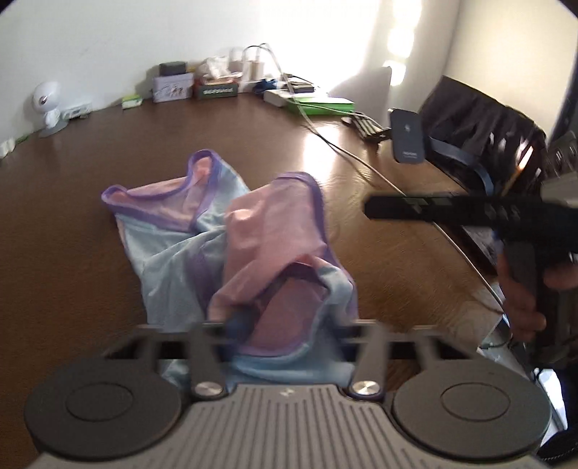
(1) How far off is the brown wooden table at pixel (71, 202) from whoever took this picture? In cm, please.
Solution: 26.2 cm
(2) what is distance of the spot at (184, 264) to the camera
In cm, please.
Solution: 18.1 cm
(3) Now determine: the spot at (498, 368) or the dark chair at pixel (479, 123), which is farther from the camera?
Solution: The dark chair at pixel (479, 123)
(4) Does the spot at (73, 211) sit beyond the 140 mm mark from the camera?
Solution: Yep
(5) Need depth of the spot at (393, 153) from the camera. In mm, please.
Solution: 396 mm
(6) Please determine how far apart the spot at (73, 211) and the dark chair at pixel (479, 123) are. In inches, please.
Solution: 40.3 in
